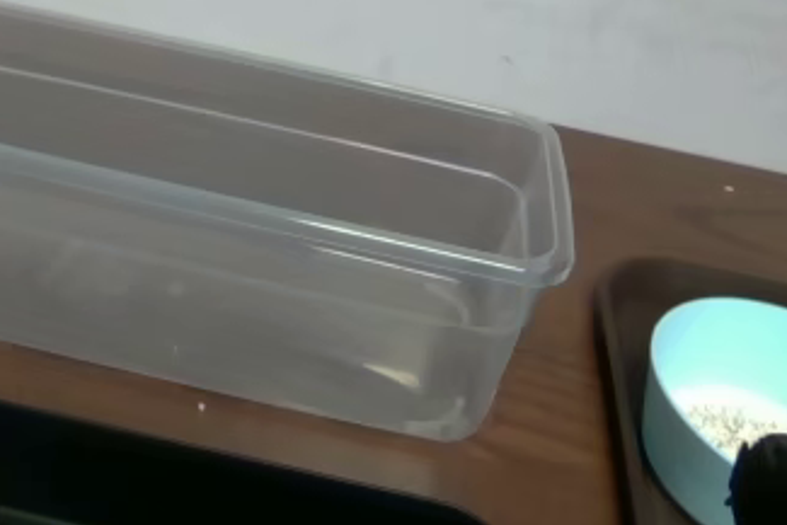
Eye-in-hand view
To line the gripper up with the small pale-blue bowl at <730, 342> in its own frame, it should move 16.8cm to the right and 14.5cm down.
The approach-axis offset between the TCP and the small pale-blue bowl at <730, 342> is 22.6cm.
